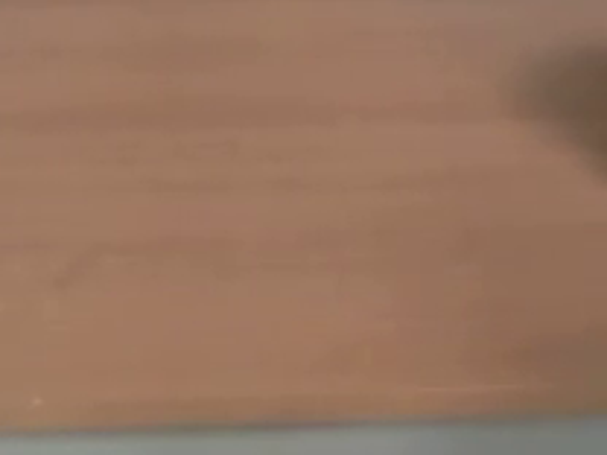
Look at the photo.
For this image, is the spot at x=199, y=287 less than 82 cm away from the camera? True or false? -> true
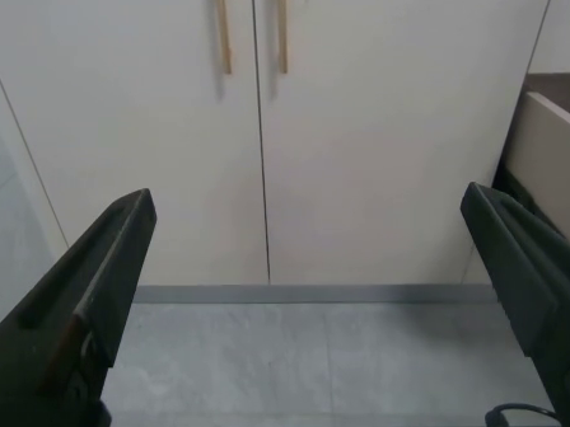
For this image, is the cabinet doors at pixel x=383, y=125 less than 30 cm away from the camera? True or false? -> false
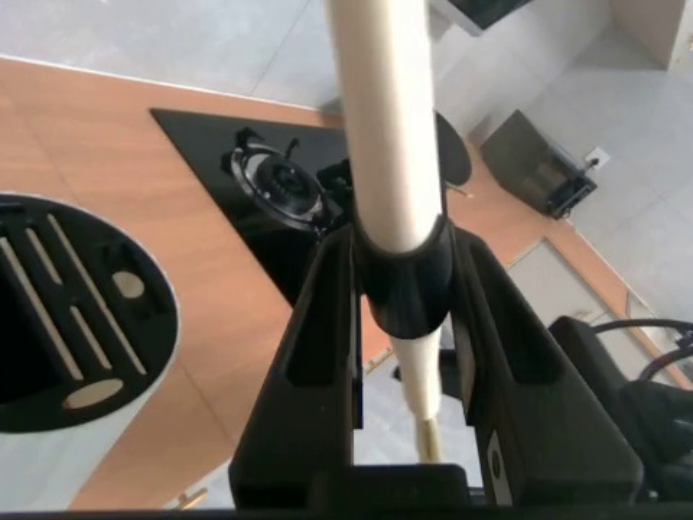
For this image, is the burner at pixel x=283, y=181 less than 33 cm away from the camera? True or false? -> false
